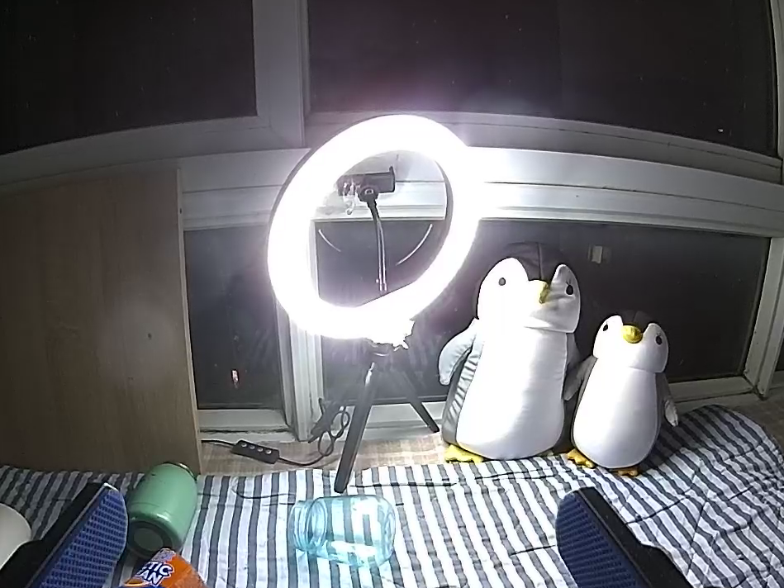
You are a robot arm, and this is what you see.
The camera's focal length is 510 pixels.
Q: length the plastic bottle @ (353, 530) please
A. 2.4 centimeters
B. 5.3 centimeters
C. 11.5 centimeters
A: C.
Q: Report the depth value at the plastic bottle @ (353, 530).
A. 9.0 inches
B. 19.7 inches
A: B.
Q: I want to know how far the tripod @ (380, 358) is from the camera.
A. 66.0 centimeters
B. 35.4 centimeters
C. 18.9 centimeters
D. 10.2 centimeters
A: A.
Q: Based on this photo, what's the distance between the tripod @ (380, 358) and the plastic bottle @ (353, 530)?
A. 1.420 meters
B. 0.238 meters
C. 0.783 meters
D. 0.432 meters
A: B.
